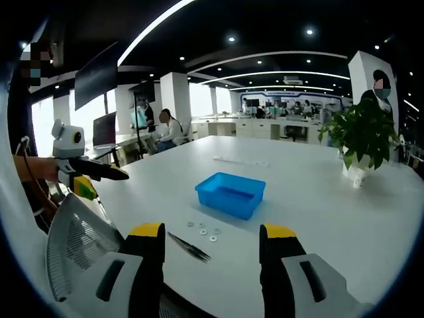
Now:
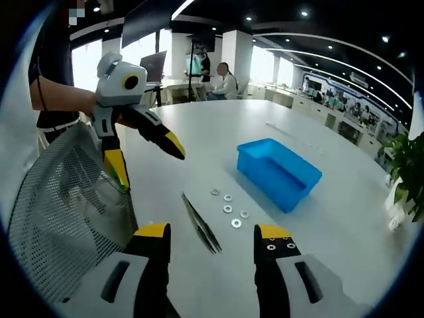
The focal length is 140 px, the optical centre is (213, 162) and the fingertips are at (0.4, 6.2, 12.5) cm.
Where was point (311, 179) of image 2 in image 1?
[258, 189]
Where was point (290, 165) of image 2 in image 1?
[240, 186]
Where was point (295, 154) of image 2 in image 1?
[241, 177]
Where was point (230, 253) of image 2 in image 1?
[218, 258]
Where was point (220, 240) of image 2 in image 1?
[206, 252]
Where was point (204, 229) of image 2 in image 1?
[193, 249]
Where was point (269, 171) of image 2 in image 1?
[224, 197]
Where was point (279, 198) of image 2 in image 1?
[238, 212]
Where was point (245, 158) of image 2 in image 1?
[204, 194]
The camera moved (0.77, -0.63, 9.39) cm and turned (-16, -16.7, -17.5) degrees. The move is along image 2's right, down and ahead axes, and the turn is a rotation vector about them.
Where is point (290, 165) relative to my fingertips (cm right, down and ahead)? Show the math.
In image 1: (240, 186)
Lens distortion: too large to triangulate
Depth by eye ≈ 30.0 cm
Right of the camera ≈ 18.5 cm
Down from the camera ≈ 0.8 cm
From the fingertips = (right, down, depth) − fingertips = (18.5, 0.8, 30.0) − (0.4, 6.2, 12.5) = (18.1, -5.4, 17.5) cm
Between the fingers? no
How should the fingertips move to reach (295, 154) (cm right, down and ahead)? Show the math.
In image 1: (241, 177)
Lens distortion: too large to triangulate
Depth by eye ≈ 28.5 cm
Right of the camera ≈ 19.2 cm
Down from the camera ≈ -1.7 cm
From the fingertips = (right, down, depth) − fingertips = (19.2, -1.7, 28.5) − (0.4, 6.2, 12.5) = (18.8, -7.9, 16.0) cm
Between the fingers? no
